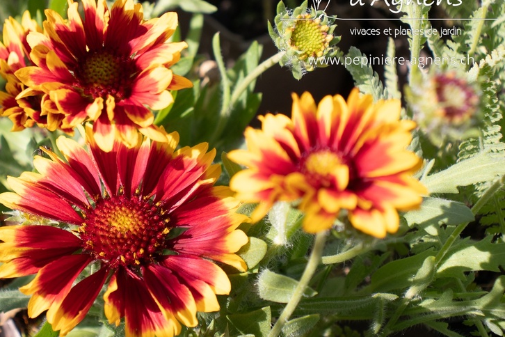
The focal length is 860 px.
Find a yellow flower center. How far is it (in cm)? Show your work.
Location: (124, 230)
Edges: (78, 234), (169, 228)
Size in the image = sqrt((169 - 78)**2 + (234 - 228)**2) = 91 px
Actual size ~ 2.7 cm
Distance = focal length * actual size / size in the image = 860 * 2.7 / 91 = 25.5 cm
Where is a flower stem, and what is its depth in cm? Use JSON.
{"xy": [296, 292], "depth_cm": 22.4}
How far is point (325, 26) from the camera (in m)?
0.260
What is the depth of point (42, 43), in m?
0.251
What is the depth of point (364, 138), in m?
0.206
